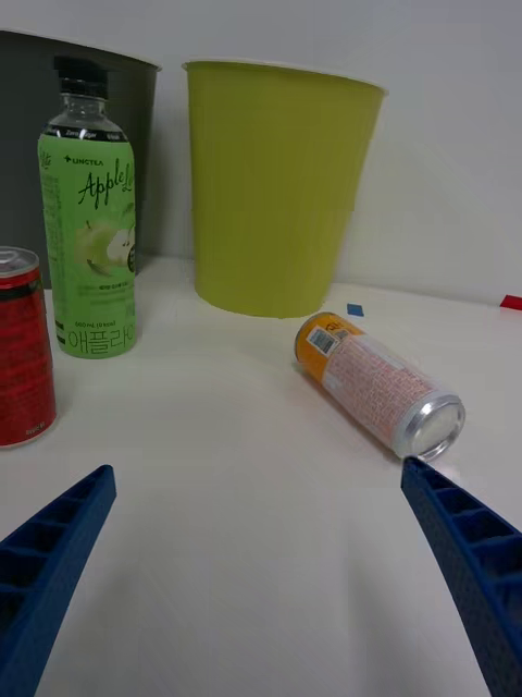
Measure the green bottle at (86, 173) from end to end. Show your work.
Actual size ≈ 20.4 cm
Endpoints: (82, 60), (93, 357)
Size in the image = sqrt((93 - 82)^2 + (357 - 60)^2) = 297 px
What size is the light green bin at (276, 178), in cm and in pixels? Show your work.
Actual size ≈ 22.6 cm
Endpoints: (252, 313), (287, 67)
Size in the image = sqrt((287 - 252)^2 + (313 - 67)^2) = 248 px
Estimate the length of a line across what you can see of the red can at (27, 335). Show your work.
Actual size ≈ 10.9 cm
Endpoints: (27, 251), (27, 441)
Size in the image = 441 - 251 = 190 px
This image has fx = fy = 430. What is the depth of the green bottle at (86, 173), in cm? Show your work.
Distance from the camera = focal length * actual size / size in the image = 430 * 20.4 / 297 = 29.5 cm
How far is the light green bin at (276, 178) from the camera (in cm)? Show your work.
Distance from the camera = focal length * actual size / size in the image = 430 * 22.6 / 248 = 39.2 cm
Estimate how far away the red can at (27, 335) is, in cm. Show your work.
Distance from the camera = focal length * actual size / size in the image = 430 * 10.9 / 190 = 24.7 cm
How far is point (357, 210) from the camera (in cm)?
56.3
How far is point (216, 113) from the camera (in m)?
0.378
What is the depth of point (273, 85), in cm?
34.8
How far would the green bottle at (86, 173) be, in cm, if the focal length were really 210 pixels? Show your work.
Distance from the camera = focal length * actual size / size in the image = 210 * 20.4 / 297 = 14.4 cm
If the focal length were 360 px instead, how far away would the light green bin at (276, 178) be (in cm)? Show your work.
Distance from the camera = focal length * actual size / size in the image = 360 * 22.6 / 248 = 32.8 cm
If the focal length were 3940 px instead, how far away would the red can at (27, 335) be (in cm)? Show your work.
Distance from the camera = focal length * actual size / size in the image = 3940 * 10.9 / 190 = 226.0 cm
